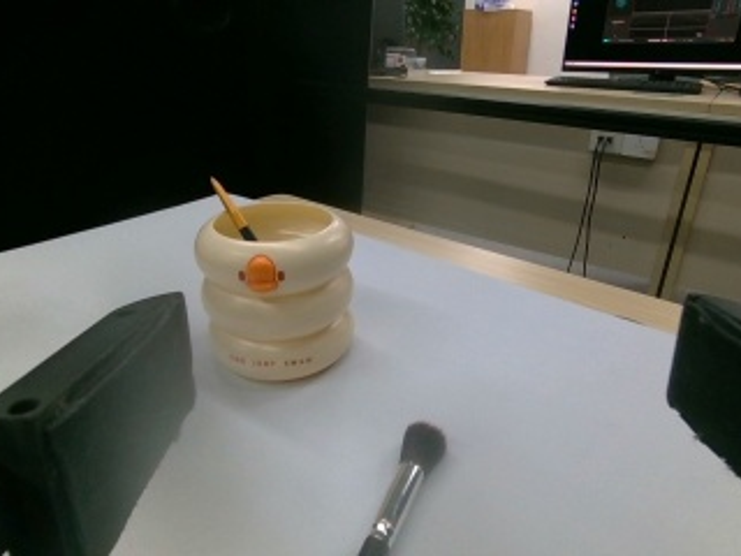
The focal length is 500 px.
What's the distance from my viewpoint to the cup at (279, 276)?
Approximately 29.2cm.
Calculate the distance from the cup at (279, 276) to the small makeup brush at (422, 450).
Straight line: 12.6cm.
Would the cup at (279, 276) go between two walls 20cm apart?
Yep
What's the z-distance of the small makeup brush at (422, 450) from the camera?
The depth is 26.6cm.
